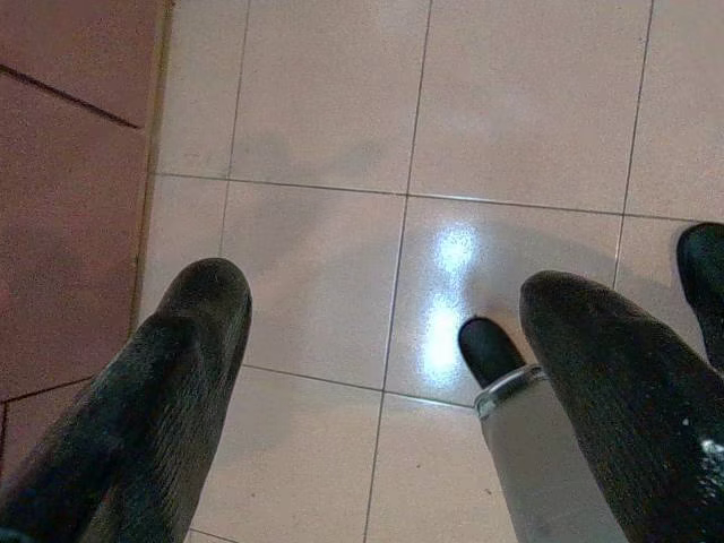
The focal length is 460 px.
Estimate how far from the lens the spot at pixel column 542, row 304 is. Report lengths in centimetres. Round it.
9
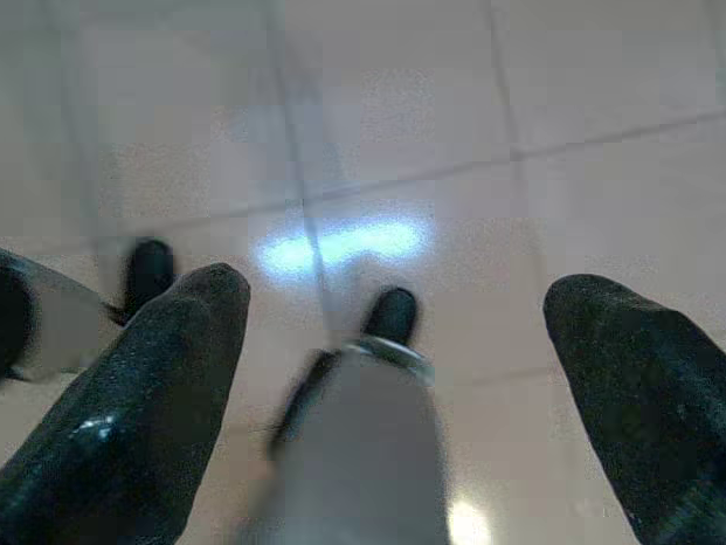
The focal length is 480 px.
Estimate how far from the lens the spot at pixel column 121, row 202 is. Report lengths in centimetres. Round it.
64
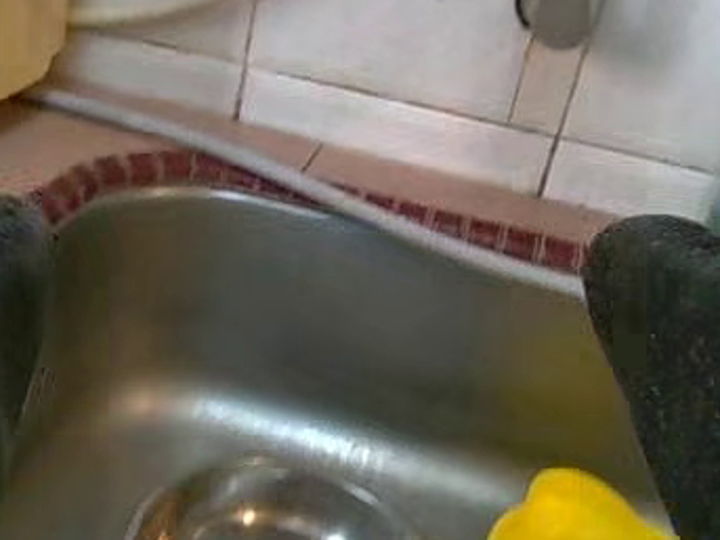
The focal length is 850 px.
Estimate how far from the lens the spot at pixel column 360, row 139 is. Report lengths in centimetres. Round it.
52
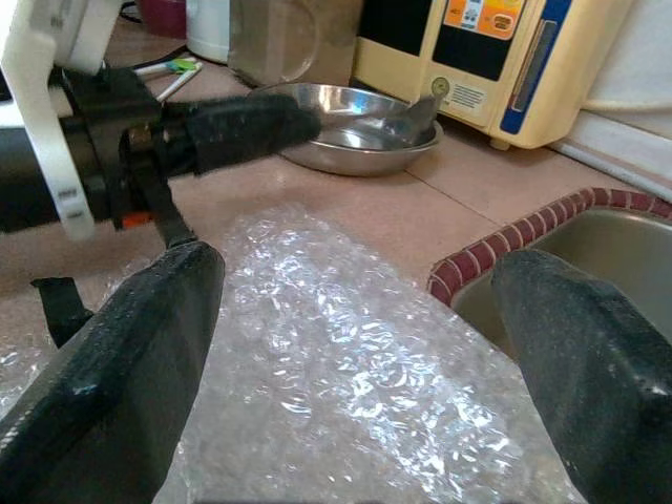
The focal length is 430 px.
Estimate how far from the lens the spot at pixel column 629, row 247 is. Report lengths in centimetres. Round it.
37
